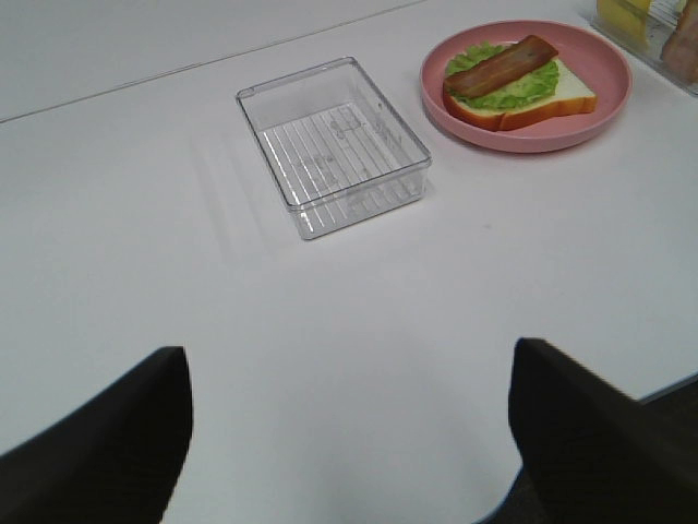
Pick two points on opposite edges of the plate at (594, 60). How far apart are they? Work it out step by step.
Physical size: about 20.2 cm
Edges: (421, 86), (630, 86)
Size in pixels = 630 - 421 = 209 px
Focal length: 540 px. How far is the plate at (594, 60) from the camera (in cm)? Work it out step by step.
Distance from the camera = focal length * physical size / size in pixels = 540 * 20.2 / 209 = 52.2 cm
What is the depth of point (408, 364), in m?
0.390
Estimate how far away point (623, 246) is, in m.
0.441
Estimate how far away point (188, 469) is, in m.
0.356
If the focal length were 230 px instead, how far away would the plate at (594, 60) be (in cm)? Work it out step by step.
Distance from the camera = focal length * physical size / size in pixels = 230 * 20.2 / 209 = 22.2 cm
